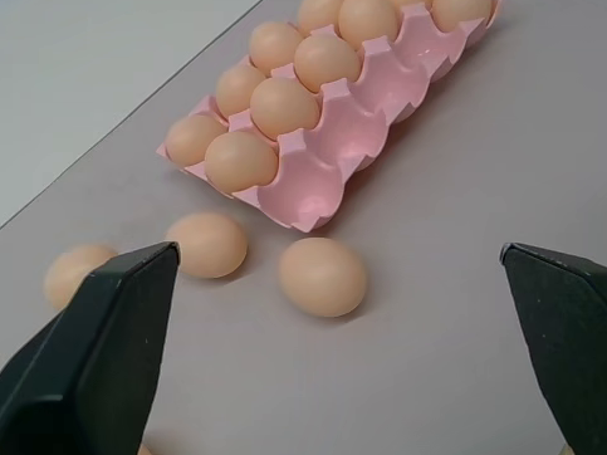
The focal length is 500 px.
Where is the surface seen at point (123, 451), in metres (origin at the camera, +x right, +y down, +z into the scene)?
(-0.026, 0.033, 0.071)

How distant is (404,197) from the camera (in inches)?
11.16

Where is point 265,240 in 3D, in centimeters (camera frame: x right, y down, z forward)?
(-2.2, 0.8, 29.2)

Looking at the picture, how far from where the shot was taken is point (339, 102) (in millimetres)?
297

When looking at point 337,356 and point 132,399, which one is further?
point 337,356

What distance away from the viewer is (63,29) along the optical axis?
0.526 m

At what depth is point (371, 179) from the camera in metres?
0.299

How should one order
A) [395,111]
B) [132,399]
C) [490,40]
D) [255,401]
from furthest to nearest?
1. [490,40]
2. [395,111]
3. [255,401]
4. [132,399]

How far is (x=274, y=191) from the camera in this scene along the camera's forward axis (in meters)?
0.287

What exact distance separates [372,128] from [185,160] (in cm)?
11.5

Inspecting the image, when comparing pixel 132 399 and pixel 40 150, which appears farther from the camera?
pixel 40 150

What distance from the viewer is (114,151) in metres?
0.377

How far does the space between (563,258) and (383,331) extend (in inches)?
6.22

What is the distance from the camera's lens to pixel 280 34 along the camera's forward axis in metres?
0.334

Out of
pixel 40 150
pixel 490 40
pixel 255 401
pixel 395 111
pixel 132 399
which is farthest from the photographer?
pixel 40 150

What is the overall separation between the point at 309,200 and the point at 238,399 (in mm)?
116

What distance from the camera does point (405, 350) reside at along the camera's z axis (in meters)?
0.232

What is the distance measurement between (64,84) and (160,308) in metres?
0.441

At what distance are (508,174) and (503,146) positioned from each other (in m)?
0.021

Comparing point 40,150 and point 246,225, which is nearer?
point 246,225

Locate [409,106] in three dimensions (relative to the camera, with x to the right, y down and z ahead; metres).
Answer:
(0.061, -0.070, 0.287)

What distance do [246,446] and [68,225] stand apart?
208mm

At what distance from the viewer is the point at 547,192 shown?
0.860 ft
